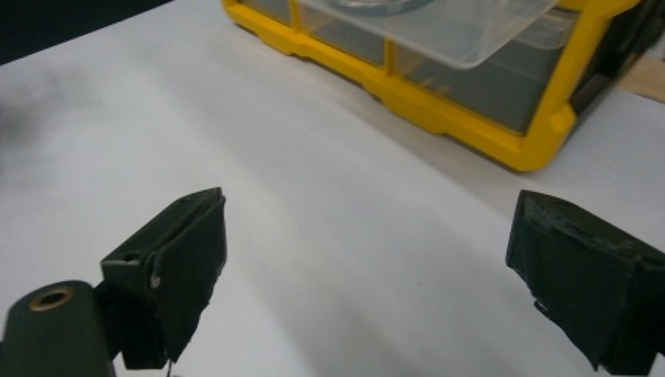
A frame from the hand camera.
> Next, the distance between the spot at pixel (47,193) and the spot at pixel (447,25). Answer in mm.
~317 mm
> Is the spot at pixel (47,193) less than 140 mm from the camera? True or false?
false
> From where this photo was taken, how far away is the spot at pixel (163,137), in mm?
~302 mm
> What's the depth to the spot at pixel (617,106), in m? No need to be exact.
~0.27 m
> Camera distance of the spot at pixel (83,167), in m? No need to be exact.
~0.29 m
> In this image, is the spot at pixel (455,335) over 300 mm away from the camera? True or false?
false
